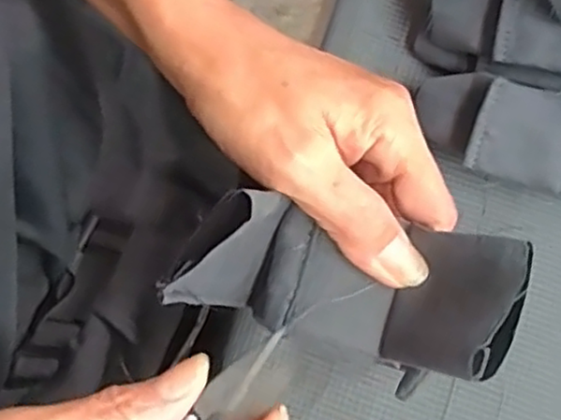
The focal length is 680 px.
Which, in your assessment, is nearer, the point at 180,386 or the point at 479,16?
the point at 180,386

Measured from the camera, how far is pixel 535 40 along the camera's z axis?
303 mm

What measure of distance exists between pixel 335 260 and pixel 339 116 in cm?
4.7

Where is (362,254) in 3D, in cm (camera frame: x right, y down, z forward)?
(2.7, 1.4, 21.1)

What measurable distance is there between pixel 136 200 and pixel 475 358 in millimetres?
222

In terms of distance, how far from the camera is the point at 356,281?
222 millimetres

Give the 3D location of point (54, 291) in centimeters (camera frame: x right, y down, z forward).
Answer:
(-9.7, 3.5, 32.3)

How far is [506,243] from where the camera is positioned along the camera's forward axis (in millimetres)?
190

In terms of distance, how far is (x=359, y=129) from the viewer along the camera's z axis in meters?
0.215

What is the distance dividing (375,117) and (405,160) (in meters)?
0.018

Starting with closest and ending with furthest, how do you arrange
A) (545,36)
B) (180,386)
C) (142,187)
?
(180,386) < (545,36) < (142,187)

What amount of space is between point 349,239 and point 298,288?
2.6 cm

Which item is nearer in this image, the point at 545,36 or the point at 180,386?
the point at 180,386

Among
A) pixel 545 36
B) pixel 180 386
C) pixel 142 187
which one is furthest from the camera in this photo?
pixel 142 187

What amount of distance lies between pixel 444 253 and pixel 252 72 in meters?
0.083

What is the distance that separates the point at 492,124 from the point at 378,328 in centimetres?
13.8

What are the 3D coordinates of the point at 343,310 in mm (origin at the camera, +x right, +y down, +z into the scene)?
(21, 32, 221)

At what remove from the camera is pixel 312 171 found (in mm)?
204

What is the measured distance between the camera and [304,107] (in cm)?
21.1

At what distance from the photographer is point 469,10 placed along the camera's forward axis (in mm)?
323

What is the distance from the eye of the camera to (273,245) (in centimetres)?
23.1

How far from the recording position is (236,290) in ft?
0.765
